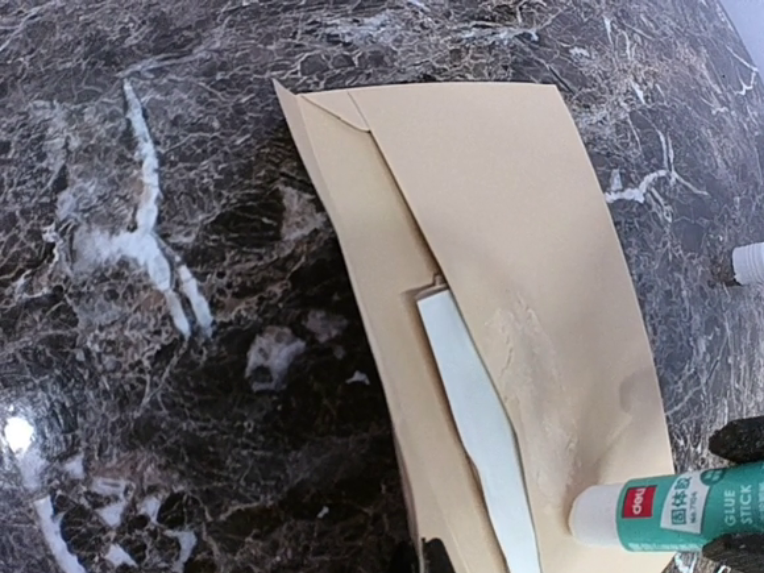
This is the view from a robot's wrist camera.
Is the strip of image to the left of the small white cap seen at (754,264) narrower than the strip to its right?
no
If you scanned the image starting at its right edge, which would you reach last, the small white cap seen at (754,264) or the tan envelope?
the tan envelope
Turn the image a quarter turn anticlockwise: which of the tan envelope or the white strip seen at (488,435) is then nearer the left-hand edge?
the tan envelope
In a camera coordinate system whose z axis points into the scene, would the tan envelope sit at a lower z than the small white cap seen at (754,264)?
yes
Consider two claims. First: the white strip is farther from the lens than the small white cap seen at (754,264). Second: the small white cap seen at (754,264) is farther from the lens than the white strip. Which one is wrong, the first claim or the second claim?
the first claim
